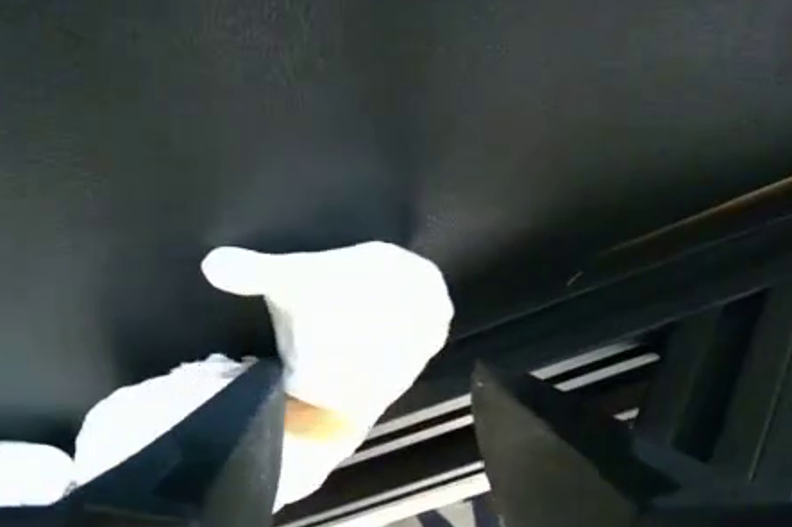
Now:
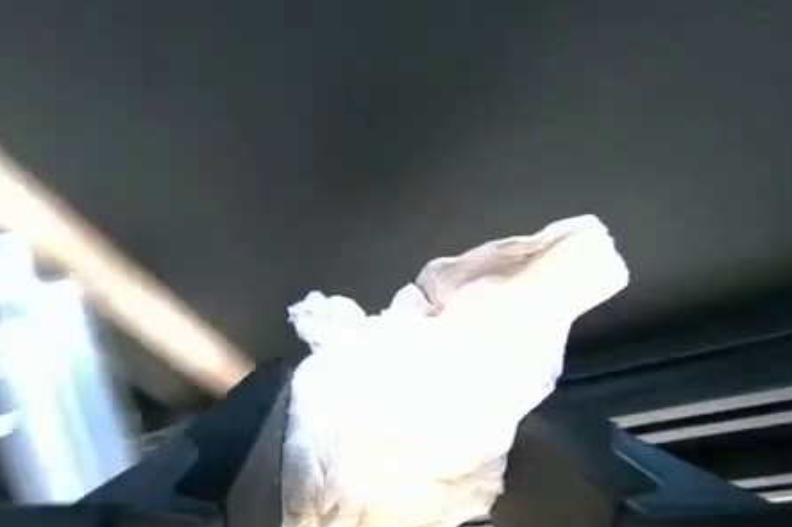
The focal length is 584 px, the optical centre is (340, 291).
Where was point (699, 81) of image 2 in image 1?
[211, 130]
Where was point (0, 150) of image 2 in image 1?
out of view
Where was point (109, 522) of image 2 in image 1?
on the gripper
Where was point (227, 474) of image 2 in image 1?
on the gripper
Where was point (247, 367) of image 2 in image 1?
out of view
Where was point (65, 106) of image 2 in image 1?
out of view
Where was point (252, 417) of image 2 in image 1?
on the gripper
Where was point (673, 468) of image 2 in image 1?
on the gripper
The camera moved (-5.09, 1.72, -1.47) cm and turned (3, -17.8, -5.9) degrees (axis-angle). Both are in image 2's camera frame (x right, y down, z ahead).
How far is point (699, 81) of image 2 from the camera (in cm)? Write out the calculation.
In image 1: (211, 130)
Lens distortion: small
With the camera's turn undone = (211, 130) rotated by (-3, 17.8, 5.9) degrees = (410, 162)
Shift in x = 410 − 699 = -289 px
Pixels from centre = 410 − 340 = 70 px
Depth = (focal length × move right − pixels from centre × move ahead) / shift = (584 × (-5.09) − 70 × (-1.47)) / (-289) = (-2972.56 − (-102.9)) / (-289) = -2869.66 / (-289) = 9.9 cm
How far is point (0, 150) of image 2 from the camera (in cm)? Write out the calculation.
In image 1: out of view, so can't triangulate
Depth ≈ 12.2 cm
